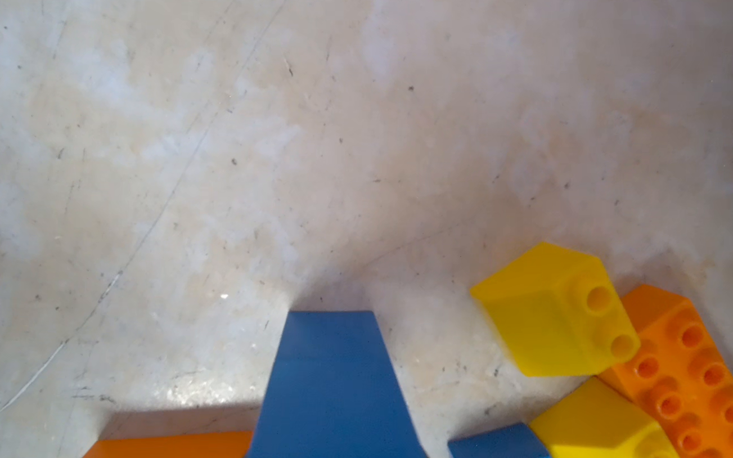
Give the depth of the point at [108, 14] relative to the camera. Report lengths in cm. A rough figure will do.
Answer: 12 cm.
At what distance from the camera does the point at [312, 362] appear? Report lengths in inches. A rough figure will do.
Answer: 4 in.
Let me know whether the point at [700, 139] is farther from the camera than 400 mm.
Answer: No.
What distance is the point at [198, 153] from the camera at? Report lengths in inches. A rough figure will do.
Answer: 5 in.
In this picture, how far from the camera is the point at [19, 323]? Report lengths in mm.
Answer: 124 mm.
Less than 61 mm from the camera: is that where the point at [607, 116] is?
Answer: No.
